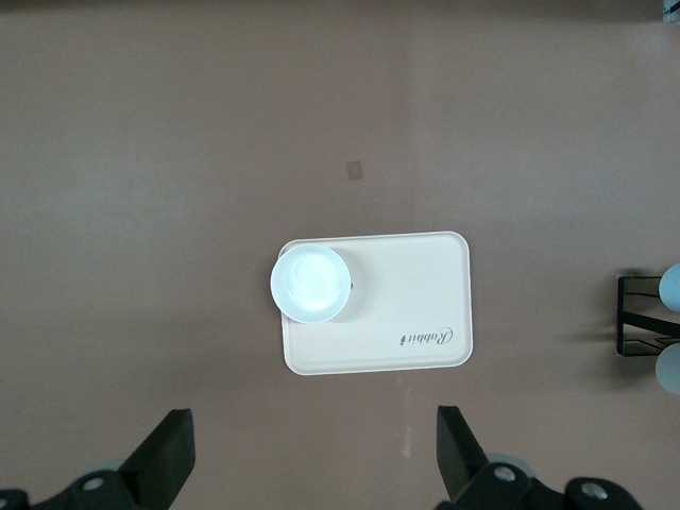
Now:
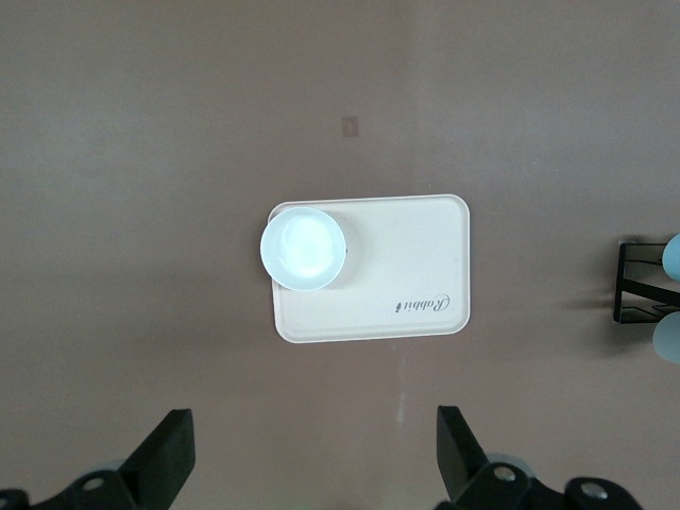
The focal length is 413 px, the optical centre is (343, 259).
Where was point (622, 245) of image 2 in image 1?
[620, 279]
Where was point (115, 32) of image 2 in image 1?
[145, 92]
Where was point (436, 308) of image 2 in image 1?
[439, 341]
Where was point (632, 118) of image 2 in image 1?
[620, 159]
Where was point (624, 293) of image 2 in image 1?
[625, 326]
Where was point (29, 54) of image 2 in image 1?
[71, 113]
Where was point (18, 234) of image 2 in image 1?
[49, 271]
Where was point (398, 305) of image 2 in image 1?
[403, 338]
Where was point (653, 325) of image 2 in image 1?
[656, 357]
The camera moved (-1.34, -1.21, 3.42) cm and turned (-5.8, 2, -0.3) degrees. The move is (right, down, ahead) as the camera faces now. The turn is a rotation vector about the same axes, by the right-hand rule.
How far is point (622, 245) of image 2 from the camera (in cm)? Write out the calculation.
In image 1: (620, 279)
Lens distortion: small
Corrected for the turn = (620, 279) rotated by (5.8, -2, 0.3) degrees = (600, 239)
Shift in x = 600 - 622 = -22 px
Pixels from centre = 600 - 343 = 257 px
Depth = (focal length * move right - pixels from centre * move ahead) / shift = (413 * (-1.34) - 257 * 3.42) / (-22) = (-553.42 - 878.94) / (-22) = -1432.36 / (-22) = 65.1 cm
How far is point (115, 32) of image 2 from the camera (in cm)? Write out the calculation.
In image 1: (145, 92)
Lens distortion: small
Corrected for the turn = (145, 92) rotated by (5.8, -2, 0.3) degrees = (118, 36)
Shift in y = 36 - 32 = 4 px, too small to triangulate
Estimated depth: about 57.5 cm
